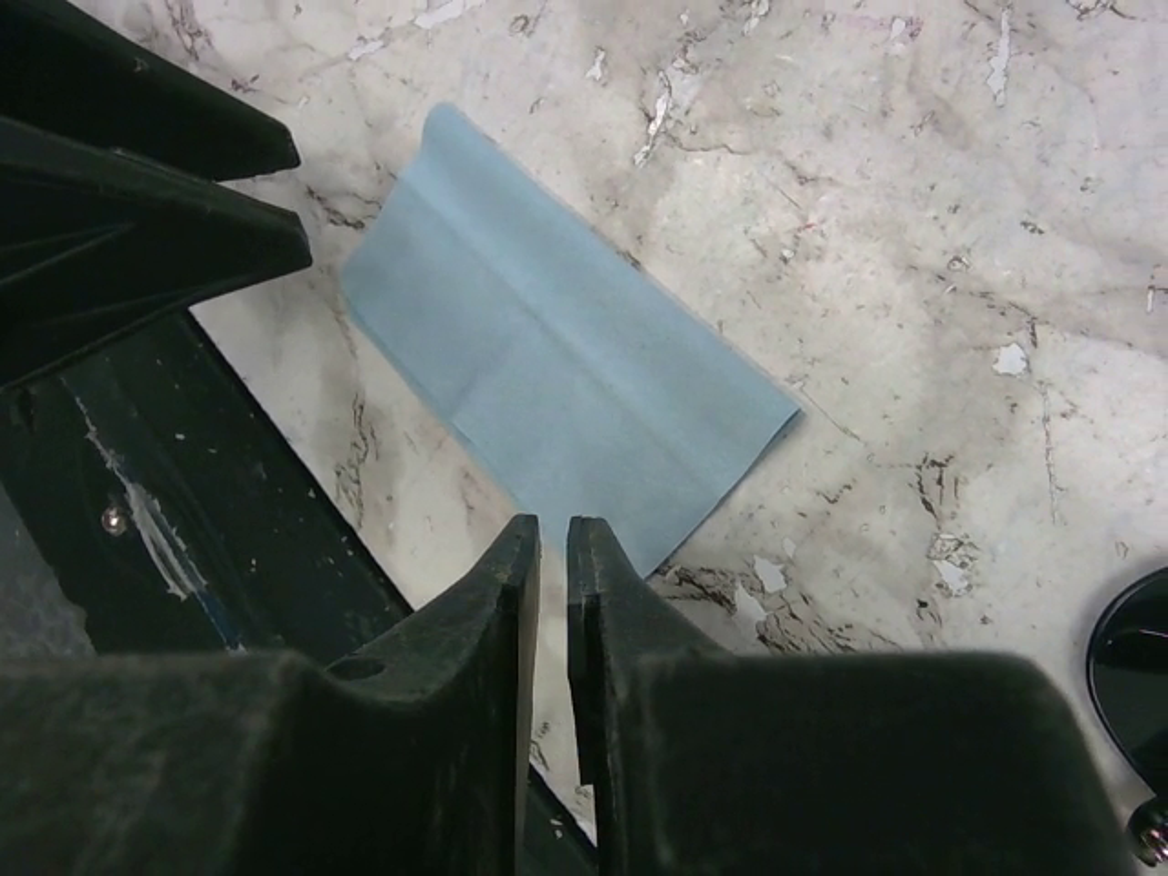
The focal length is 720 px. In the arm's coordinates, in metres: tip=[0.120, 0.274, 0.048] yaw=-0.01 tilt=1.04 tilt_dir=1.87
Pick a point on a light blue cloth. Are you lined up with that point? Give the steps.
Light blue cloth: pixel (594, 396)
Spot straight below the gripper: (624, 524)
Error right in the picture ≈ -0.007 m
Error up in the picture ≈ 0.033 m
Picture right, in the arm's axes = (cos(yaw), sin(yaw)) = (cos(-0.01), sin(-0.01)) = (1.000, -0.010)
Picture up, in the arm's axes = (-sin(yaw), cos(yaw)) = (0.010, 1.000)
Move = error right · picture right + error up · picture up = -0.007 · (1.000, -0.010) + 0.033 · (0.010, 1.000) = (-0.007, 0.033) m
Goal = tip + move = (0.120, 0.274) + (-0.007, 0.033) = (0.113, 0.307) m
Distance to move = √((-0.007)² + 0.033²) = 0.034 m
Lined up (within 0.02 m)? 0.034 ≥ 0.02, so no
